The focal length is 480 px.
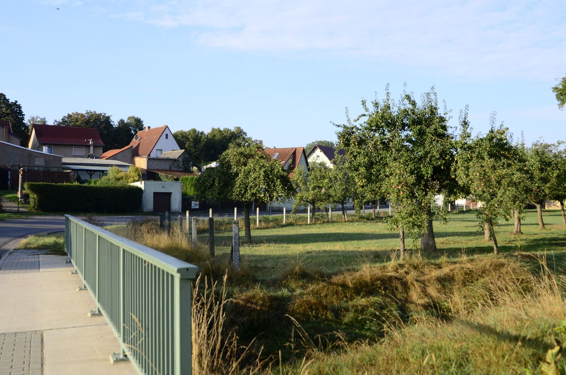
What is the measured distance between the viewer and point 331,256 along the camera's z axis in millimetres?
14305

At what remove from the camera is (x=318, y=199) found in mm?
37625

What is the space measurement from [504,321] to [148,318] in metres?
4.02

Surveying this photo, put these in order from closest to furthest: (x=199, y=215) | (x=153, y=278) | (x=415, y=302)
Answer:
(x=153, y=278) < (x=415, y=302) < (x=199, y=215)

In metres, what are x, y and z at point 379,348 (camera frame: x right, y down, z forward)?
(1.22, 2.03, 6.08)

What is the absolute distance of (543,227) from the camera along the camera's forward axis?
87.5ft

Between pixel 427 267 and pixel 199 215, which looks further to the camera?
pixel 199 215

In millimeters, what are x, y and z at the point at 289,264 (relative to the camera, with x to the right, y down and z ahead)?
(145, 1854, 11539)

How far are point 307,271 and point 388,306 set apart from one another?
195cm

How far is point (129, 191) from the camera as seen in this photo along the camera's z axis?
4019 cm

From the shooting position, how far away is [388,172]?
13711 mm

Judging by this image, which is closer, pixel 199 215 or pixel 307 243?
pixel 307 243

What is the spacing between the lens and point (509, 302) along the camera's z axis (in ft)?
22.2

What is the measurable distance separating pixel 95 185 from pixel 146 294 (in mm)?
37240

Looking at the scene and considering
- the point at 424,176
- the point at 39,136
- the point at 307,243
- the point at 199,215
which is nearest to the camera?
the point at 424,176

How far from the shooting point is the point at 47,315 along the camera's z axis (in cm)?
645

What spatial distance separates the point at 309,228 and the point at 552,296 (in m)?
24.0

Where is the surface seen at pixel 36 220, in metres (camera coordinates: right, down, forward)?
(-14.79, 2.00, 28.73)

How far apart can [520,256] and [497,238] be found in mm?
8038

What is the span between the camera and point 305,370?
16.8ft

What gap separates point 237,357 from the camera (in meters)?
7.12

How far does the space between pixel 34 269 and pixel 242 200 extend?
389 inches

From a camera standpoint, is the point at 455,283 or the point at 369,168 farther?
the point at 369,168
